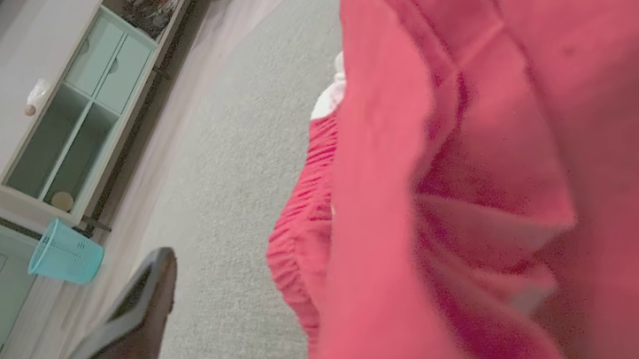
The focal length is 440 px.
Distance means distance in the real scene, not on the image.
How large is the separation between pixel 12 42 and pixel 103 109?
630 mm

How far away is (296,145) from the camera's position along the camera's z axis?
0.241 m

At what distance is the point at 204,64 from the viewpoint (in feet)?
6.749

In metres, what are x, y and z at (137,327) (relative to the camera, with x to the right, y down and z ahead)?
(-0.034, 0.028, 0.076)

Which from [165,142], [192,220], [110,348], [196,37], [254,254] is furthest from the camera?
[196,37]

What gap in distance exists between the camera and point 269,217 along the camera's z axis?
229mm

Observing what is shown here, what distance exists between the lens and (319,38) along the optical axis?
288 mm

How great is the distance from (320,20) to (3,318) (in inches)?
121.37

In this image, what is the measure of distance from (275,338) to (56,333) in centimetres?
210.9

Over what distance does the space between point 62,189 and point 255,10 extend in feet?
3.928

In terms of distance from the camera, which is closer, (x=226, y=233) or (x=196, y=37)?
(x=226, y=233)

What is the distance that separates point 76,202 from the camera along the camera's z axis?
6.307ft

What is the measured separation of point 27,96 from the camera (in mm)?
2084

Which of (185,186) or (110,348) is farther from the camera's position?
(185,186)

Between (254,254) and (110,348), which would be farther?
(254,254)

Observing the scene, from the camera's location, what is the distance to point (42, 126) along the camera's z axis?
6.261 feet

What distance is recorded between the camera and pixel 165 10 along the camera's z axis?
2466 millimetres

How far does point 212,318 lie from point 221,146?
14.9 centimetres

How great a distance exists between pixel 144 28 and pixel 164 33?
0.538 feet

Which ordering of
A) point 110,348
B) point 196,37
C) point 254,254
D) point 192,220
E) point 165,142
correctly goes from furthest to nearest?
point 196,37, point 165,142, point 192,220, point 254,254, point 110,348

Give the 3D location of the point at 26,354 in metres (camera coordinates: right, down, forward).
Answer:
(-1.525, 0.908, 2.006)

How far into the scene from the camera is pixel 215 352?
0.704 feet

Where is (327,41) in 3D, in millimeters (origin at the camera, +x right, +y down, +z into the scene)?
(4, -83, 276)
